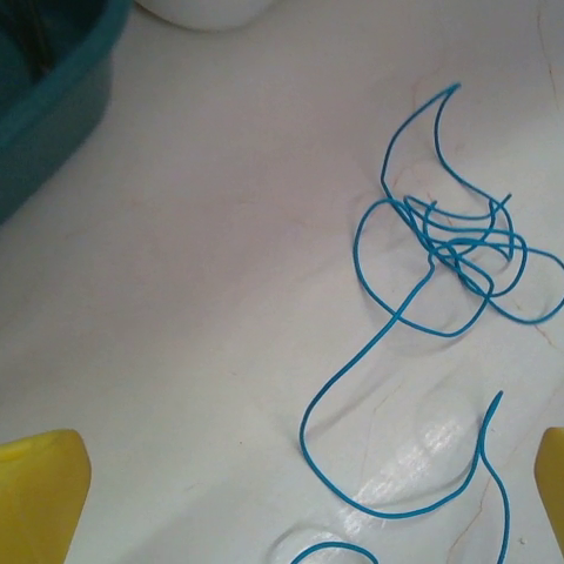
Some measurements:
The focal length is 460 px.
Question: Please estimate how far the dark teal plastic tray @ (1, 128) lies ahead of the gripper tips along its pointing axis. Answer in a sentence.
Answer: The gripper's remaining advance to be level with the dark teal plastic tray @ (1, 128) is 5.0 centimetres.

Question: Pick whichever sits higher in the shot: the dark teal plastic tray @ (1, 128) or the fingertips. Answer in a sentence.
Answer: In the shot, the dark teal plastic tray @ (1, 128) appears higher than the fingertips.

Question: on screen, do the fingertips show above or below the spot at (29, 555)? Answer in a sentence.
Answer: The fingertips appear above the spot at (29, 555) in the camera image.

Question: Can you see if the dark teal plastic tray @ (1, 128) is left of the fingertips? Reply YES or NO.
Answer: YES

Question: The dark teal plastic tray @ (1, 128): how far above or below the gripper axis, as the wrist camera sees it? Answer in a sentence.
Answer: In the gripper frame, the vertical correction needed to align with the dark teal plastic tray @ (1, 128) is 5.7 centimetres up.

